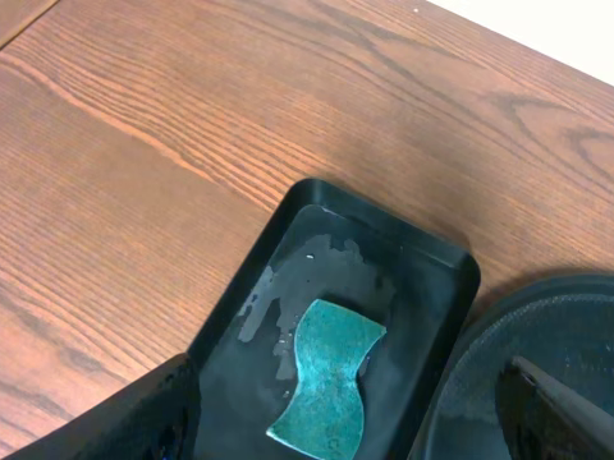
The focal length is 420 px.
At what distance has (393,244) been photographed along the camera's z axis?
396 millimetres

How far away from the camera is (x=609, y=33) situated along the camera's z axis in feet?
1.350

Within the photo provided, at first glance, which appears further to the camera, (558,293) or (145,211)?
(145,211)

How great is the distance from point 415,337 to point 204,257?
209 millimetres

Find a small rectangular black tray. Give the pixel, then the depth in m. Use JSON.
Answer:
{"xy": [436, 276], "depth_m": 0.384}

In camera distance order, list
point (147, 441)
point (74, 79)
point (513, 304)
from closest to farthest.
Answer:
1. point (147, 441)
2. point (513, 304)
3. point (74, 79)

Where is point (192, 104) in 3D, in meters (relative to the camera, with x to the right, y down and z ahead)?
(-0.123, -0.137, 0.464)

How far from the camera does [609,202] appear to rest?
404mm

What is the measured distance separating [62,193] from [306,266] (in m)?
0.252

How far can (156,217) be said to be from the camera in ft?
1.370

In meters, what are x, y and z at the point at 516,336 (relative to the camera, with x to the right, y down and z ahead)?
(0.189, 0.097, 0.357)

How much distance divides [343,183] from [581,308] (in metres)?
0.258

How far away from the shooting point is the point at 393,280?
1.263 ft

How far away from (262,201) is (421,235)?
15.9 cm

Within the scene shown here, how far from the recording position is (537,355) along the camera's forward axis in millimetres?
351

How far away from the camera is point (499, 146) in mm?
432

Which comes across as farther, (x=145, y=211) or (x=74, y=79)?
(x=74, y=79)

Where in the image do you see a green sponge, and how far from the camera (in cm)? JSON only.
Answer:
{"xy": [328, 377], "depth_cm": 33.3}

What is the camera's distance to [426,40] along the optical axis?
19.16 inches
